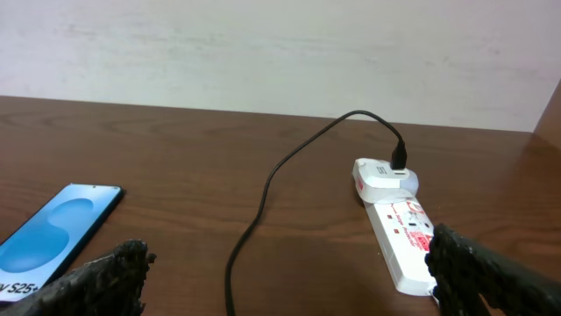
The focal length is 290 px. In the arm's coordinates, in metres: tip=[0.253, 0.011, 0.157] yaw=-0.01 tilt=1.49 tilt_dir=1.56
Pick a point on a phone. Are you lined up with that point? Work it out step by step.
Phone: at (39, 250)
Spot straight below the gripper: below the picture
Gap right in the picture ≈ -0.222 m
Gap up in the picture ≈ 0.126 m
Picture right, in the arm's axes = (cos(yaw), sin(yaw)) = (cos(-0.01), sin(-0.01)) = (1.000, -0.010)
Picture up, in the arm's axes = (-sin(yaw), cos(yaw)) = (0.010, 1.000)
Move = gap right * picture right + gap up * picture up = -0.222 * (1.000, -0.010) + 0.126 * (0.010, 1.000) = (-0.221, 0.128) m
New position = tip + move = (0.253, 0.011) + (-0.221, 0.128) = (0.032, 0.139) m
Length of the move = sqrt((-0.221)^2 + 0.128^2) = 0.255 m
Lined up (within 0.02 m)? 0.255 >= 0.02, so no
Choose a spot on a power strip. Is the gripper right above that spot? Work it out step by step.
Power strip: at (387, 185)
Spot straight below the gripper: below the picture
Gap right in the picture ≈ 0.138 m
Gap up in the picture ≈ 0.220 m
Picture right, in the arm's axes = (cos(yaw), sin(yaw)) = (cos(-0.01), sin(-0.01)) = (1.000, -0.010)
Picture up, in the arm's axes = (-sin(yaw), cos(yaw)) = (0.010, 1.000)
Move = gap right * picture right + gap up * picture up = 0.138 * (1.000, -0.010) + 0.220 * (0.010, 1.000) = (0.140, 0.219) m
New position = tip + move = (0.253, 0.011) + (0.140, 0.219) = (0.393, 0.230) m
Length of the move = sqrt(0.140^2 + 0.219^2) = 0.260 m
Lined up (within 0.02 m)? 0.260 >= 0.02, so no
